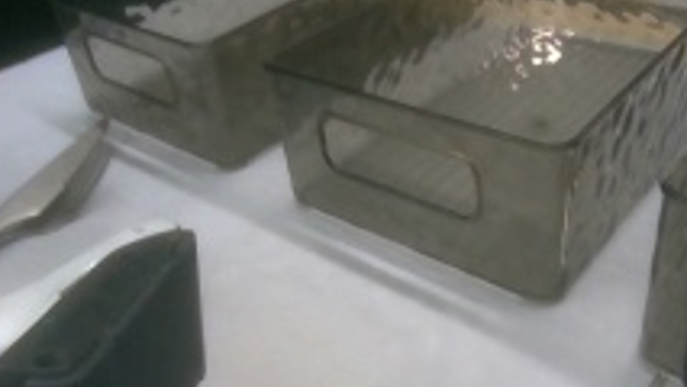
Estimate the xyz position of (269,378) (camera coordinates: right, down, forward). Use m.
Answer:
(-0.028, 0.072, 0.269)

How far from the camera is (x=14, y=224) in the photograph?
0.366 m

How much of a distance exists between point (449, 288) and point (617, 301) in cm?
6.9

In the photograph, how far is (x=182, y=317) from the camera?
0.088 meters

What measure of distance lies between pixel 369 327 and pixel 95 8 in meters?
0.296

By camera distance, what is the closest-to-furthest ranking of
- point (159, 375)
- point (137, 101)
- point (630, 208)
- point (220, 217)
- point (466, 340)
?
1. point (159, 375)
2. point (466, 340)
3. point (630, 208)
4. point (220, 217)
5. point (137, 101)

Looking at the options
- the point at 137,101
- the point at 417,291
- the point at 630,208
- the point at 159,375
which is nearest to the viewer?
the point at 159,375

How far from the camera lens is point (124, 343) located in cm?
7.2

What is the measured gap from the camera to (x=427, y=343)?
27.3 centimetres

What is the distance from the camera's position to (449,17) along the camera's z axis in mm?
429

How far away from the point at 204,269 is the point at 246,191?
0.062 m

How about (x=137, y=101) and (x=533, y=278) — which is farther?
(x=137, y=101)

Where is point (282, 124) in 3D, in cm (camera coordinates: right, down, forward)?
(-2.8, -3.3, 33.7)

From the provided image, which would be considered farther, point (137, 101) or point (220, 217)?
point (137, 101)

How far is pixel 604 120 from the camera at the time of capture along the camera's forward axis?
0.256 m

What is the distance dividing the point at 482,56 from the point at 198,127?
19.6 cm

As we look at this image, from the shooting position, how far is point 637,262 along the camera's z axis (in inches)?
11.65

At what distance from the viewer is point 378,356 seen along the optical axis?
27.1 cm

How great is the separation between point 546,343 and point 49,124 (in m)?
0.359

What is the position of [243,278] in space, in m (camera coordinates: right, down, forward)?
(-0.045, 0.039, 0.321)

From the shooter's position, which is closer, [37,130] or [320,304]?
[320,304]

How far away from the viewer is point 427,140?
0.276 m

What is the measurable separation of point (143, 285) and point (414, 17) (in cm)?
34.6
